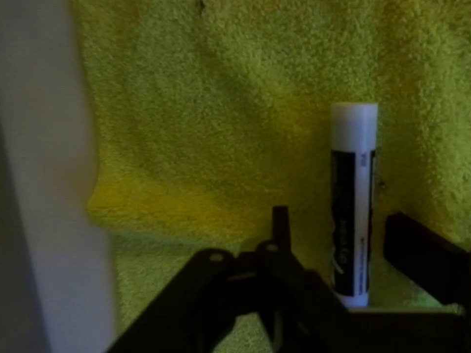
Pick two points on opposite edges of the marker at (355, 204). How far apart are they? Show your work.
True span ≈ 1.6 cm
Edge pixels: (330, 204), (371, 205)
Apparent span = sqrt((371 - 330)^2 + (205 - 204)^2) = 41 px
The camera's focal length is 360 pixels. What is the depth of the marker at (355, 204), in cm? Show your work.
Depth = focal length * true span / apparent span = 360 * 1.6 / 41 = 14.0 cm
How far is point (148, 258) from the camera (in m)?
0.213
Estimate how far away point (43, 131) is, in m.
0.213
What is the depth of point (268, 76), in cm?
15.5
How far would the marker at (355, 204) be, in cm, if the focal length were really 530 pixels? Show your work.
Depth = focal length * true span / apparent span = 530 * 1.6 / 41 = 20.7 cm
